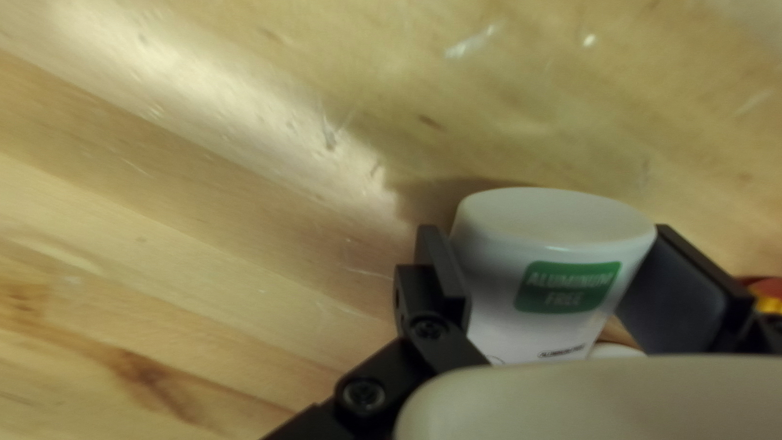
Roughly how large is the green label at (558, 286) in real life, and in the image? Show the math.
Actual size ≈ 2.5 cm
Opposite edges: (519, 286), (610, 287)
Apparent size = √((610 - 519)² + (287 - 286)²) = 91 px
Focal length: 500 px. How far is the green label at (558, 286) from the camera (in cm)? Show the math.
Distance from the camera = focal length · actual size / apparent size = 500 · 2.5 / 91 = 13.7 cm
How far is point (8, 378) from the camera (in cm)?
23.6
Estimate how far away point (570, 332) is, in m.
0.144
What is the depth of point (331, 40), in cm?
14.5
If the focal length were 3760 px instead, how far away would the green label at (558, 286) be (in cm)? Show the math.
Distance from the camera = focal length · actual size / apparent size = 3760 · 2.5 / 91 = 103.3 cm
